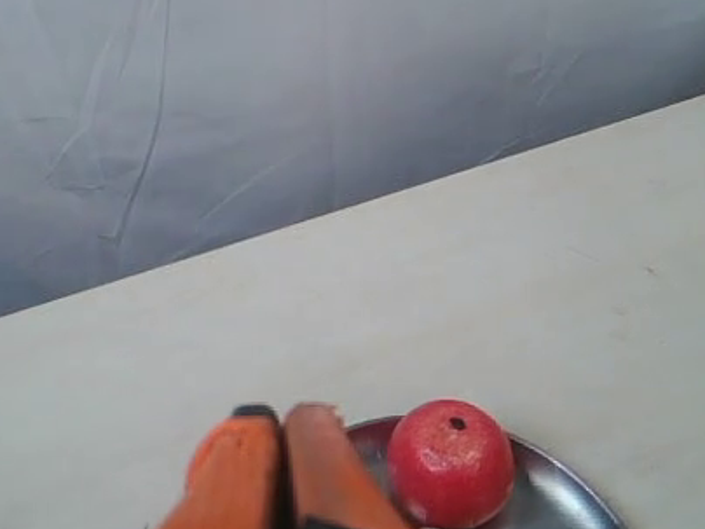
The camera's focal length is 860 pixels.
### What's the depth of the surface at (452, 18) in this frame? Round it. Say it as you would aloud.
Eighty-eight centimetres.

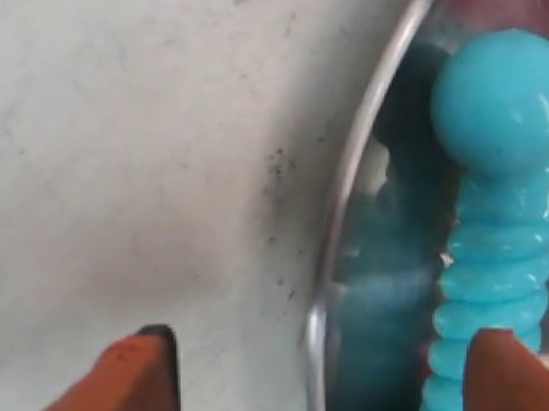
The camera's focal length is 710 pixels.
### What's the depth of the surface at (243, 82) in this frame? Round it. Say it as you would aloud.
Fourteen centimetres.

